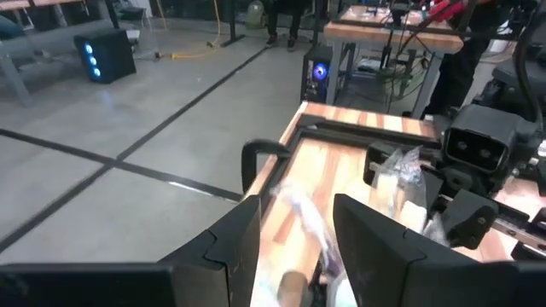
Operator: Can you see whether pixel (x=296, y=271) or pixel (x=148, y=83) is farther from the camera?
Robot: pixel (x=148, y=83)
Operator: Give me the range from the camera to pixel (x=187, y=39). Answer in m.
Robot: 4.40
Operator: Would pixel (x=194, y=253) be more than 0.1 m from the camera in this shot? True or false?
Robot: false
